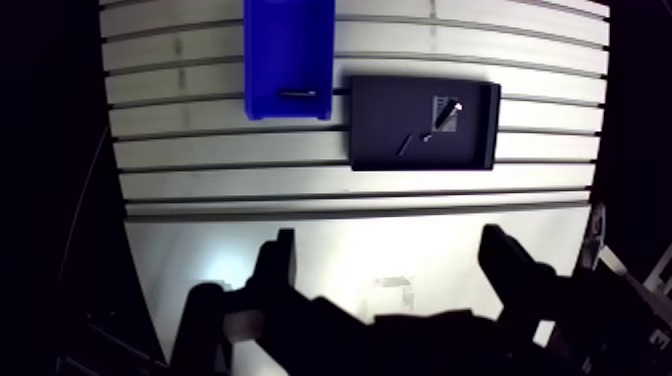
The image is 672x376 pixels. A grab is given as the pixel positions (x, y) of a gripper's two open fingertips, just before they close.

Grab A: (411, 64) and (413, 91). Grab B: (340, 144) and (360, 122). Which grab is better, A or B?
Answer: A

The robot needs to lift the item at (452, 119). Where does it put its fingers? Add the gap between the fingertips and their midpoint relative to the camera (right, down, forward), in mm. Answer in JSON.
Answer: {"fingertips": [[423, 121], [449, 173]], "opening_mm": 90, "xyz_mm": [164, -63, 528]}

